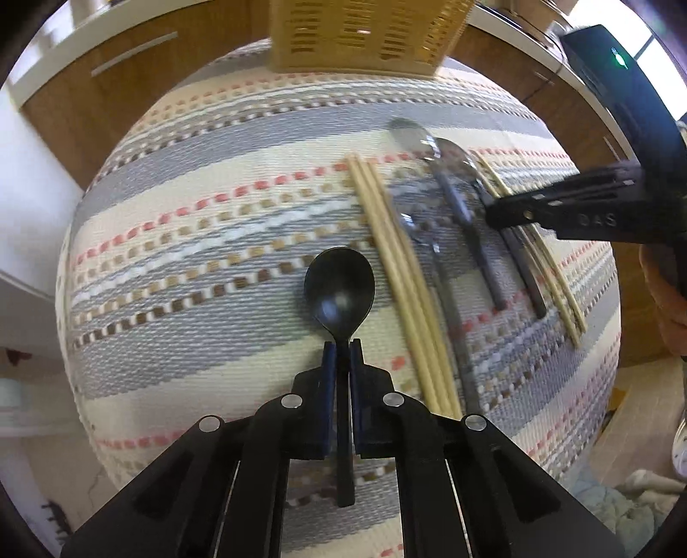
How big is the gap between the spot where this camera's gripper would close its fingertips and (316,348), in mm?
16

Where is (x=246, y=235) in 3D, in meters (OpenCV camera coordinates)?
(-0.056, -0.029, 0.144)

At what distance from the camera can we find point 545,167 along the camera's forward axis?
23.6 cm

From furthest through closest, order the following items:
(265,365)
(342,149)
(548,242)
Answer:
(548,242), (342,149), (265,365)

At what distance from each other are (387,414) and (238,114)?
0.217m

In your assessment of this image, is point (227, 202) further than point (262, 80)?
No

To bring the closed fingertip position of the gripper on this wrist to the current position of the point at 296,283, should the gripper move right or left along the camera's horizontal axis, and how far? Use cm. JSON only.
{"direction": "left", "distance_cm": 2.6}

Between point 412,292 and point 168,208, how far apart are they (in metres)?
0.162

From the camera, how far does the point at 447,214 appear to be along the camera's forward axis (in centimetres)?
17.6

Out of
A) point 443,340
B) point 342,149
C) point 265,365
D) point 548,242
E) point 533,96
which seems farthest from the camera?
point 533,96

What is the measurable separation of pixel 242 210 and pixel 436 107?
213 millimetres

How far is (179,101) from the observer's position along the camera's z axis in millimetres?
158

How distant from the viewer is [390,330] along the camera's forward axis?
0.147 m

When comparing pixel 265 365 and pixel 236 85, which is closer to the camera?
pixel 265 365

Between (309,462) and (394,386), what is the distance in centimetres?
6.3

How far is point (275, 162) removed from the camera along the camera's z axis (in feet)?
0.523

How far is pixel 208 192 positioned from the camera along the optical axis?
14.5 cm

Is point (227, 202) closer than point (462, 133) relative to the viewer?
Yes

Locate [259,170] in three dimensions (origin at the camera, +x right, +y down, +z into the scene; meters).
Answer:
(-0.055, -0.075, 0.156)

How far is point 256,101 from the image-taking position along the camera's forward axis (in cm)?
17.1

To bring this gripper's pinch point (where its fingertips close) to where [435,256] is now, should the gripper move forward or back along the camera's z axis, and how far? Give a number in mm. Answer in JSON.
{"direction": "forward", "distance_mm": 34}

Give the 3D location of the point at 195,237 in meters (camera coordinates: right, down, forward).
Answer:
(-0.088, -0.028, 0.137)

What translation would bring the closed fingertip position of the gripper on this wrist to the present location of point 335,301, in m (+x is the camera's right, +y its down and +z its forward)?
(-0.004, -0.027, -0.008)

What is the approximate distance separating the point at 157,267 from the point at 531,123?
18.56 inches

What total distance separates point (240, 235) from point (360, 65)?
8.08 inches

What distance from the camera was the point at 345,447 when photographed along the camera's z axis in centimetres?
10.4

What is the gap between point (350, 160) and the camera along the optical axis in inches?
6.72
